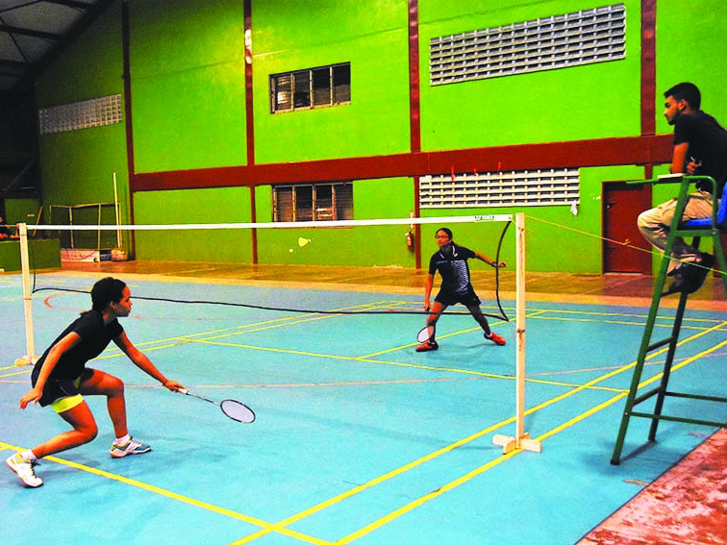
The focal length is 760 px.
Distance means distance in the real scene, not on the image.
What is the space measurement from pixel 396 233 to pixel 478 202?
3.09 meters

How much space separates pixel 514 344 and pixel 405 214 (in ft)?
45.2

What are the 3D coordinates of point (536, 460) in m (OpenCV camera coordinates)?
(1.35, 1.47, 5.96)

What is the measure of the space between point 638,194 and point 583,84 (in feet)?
11.2

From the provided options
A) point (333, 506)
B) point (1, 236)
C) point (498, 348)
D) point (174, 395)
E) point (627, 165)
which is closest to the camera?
point (333, 506)

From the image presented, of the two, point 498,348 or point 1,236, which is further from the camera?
point 1,236

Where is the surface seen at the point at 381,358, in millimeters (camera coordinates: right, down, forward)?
(242, 1164, 10392)

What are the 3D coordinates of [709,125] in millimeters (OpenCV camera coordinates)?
(2457, -1046, 5442)

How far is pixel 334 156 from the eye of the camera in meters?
26.0

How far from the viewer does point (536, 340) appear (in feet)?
37.5

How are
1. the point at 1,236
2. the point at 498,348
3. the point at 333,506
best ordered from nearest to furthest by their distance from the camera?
the point at 333,506
the point at 498,348
the point at 1,236

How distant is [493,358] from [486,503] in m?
5.18

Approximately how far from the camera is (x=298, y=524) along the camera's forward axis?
4.82 metres

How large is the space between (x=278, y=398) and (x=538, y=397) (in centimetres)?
275

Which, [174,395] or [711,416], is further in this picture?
[174,395]

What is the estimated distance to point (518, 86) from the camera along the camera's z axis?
876 inches

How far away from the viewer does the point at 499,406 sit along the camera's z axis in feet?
25.2

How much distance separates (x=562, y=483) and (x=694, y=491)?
0.87m

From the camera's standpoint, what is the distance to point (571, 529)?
463 centimetres

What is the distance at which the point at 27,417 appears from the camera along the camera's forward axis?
25.1 feet

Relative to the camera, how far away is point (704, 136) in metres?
5.47

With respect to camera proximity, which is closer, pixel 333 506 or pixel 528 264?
pixel 333 506

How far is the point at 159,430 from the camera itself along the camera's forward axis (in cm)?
712
